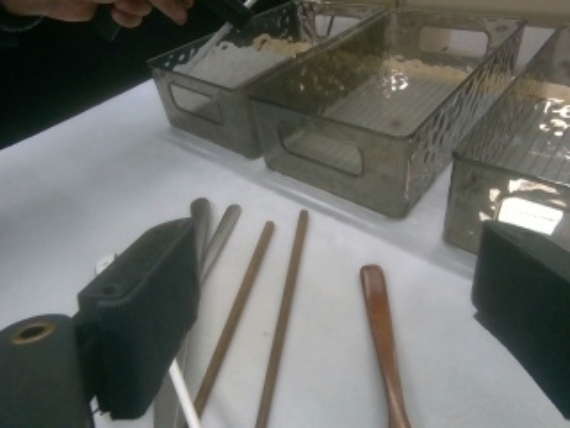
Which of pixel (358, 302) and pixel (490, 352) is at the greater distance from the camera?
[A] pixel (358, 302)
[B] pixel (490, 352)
[A] pixel (358, 302)
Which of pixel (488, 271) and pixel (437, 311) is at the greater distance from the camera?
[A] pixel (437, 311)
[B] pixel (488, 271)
[A] pixel (437, 311)
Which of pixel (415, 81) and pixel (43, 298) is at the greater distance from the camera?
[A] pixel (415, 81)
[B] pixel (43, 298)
[A] pixel (415, 81)
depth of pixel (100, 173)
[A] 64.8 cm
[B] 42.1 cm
[B] 42.1 cm
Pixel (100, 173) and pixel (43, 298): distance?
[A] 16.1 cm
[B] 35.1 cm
[A] 16.1 cm
